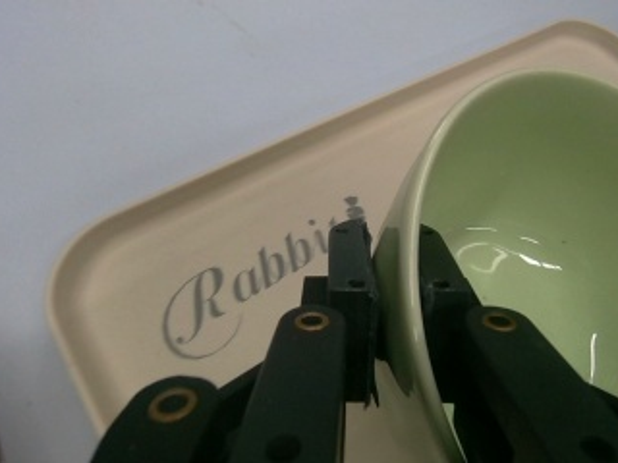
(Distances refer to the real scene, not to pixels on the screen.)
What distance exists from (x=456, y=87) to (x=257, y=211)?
150 millimetres

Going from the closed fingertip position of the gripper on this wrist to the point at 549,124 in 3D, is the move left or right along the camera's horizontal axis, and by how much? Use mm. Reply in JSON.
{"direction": "right", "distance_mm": 43}

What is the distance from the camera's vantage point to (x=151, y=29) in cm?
25.0

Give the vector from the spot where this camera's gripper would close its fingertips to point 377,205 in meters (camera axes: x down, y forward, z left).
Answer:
(-0.020, 0.088, -0.016)

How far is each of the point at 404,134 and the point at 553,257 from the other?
4.52 inches

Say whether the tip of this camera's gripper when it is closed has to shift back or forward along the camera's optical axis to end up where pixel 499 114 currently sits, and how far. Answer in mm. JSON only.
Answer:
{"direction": "back", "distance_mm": 18}

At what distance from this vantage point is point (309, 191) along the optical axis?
0.20m

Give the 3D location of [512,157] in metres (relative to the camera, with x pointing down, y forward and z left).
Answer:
(-0.021, 0.113, -0.057)

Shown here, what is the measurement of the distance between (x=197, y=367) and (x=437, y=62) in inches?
9.03

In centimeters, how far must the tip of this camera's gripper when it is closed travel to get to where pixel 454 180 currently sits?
3.2

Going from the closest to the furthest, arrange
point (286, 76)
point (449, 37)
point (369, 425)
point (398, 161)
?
point (369, 425), point (398, 161), point (286, 76), point (449, 37)

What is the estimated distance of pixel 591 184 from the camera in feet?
0.38

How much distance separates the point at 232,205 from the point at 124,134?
0.07 metres

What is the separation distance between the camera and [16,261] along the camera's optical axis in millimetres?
172

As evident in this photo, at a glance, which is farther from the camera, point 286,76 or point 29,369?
point 286,76

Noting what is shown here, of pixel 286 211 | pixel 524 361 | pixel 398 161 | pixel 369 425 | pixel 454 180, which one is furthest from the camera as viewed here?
pixel 398 161

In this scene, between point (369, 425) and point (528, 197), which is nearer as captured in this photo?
point (528, 197)

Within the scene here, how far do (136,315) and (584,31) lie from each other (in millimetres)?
345

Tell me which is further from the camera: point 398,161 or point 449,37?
point 449,37

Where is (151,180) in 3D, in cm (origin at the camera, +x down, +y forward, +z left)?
(-2.4, 19.8, 7.2)

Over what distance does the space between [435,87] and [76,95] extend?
0.20 metres

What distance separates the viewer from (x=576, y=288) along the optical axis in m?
0.13

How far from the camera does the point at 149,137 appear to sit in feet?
0.69

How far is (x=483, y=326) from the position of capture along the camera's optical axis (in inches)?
2.59

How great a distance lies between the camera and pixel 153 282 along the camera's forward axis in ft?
0.56

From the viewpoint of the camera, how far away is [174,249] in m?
0.18

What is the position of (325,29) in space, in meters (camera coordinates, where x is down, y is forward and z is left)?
(-0.130, 0.270, -0.011)
